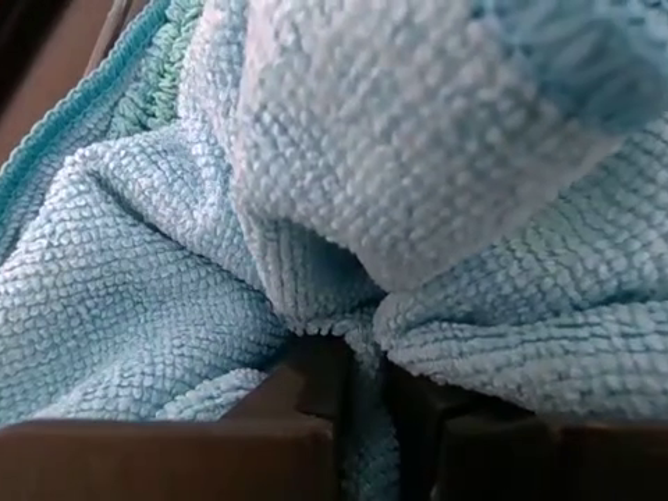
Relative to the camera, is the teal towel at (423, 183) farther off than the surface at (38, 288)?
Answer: nope
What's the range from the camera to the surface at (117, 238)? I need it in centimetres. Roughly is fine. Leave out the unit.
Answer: 10
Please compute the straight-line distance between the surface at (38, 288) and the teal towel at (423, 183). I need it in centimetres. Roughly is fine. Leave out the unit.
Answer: 8
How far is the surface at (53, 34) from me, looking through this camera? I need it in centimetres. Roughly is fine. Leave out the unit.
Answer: 17
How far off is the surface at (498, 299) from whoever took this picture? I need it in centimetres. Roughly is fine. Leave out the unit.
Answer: 7
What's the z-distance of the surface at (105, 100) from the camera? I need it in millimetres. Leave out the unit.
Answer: 141
